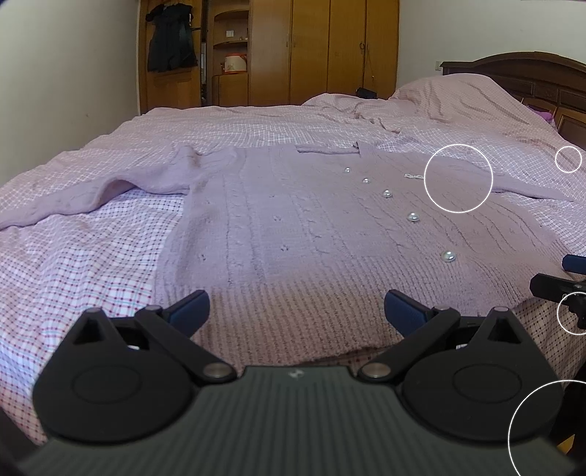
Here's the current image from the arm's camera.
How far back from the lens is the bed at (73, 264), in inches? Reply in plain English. Its depth is about 7.1 inches.
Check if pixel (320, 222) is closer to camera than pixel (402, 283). No
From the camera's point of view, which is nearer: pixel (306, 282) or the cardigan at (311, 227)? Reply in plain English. Pixel (306, 282) sits closer.
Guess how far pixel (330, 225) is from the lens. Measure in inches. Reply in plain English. I'd say 10.7 inches.
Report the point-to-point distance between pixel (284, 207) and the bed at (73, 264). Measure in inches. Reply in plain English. I'd say 9.0 inches.
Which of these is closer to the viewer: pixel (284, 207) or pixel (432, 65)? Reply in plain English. Pixel (284, 207) is the nearer one.
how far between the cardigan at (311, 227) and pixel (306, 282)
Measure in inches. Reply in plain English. 3.3 inches
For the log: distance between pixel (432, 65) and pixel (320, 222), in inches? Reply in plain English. It's about 122.6 inches.
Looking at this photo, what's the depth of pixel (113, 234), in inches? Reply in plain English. The depth is 9.4 inches.
